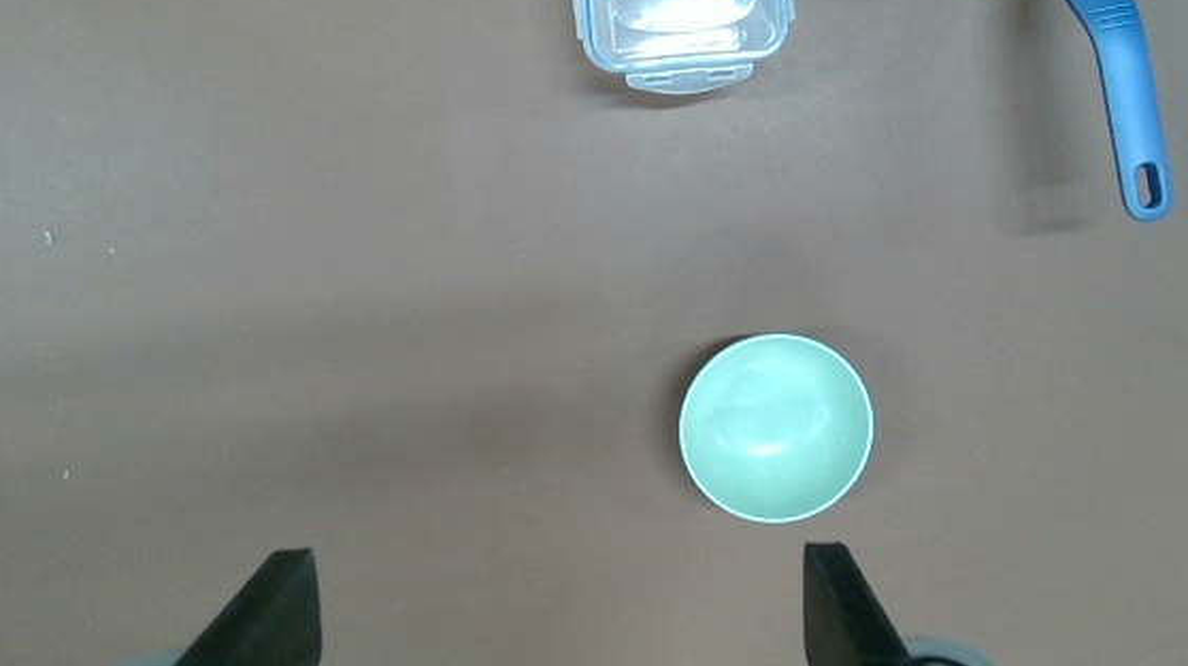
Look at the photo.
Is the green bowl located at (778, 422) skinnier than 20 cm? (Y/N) Y
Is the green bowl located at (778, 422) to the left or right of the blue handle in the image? left
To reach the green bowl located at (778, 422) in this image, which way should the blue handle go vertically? down
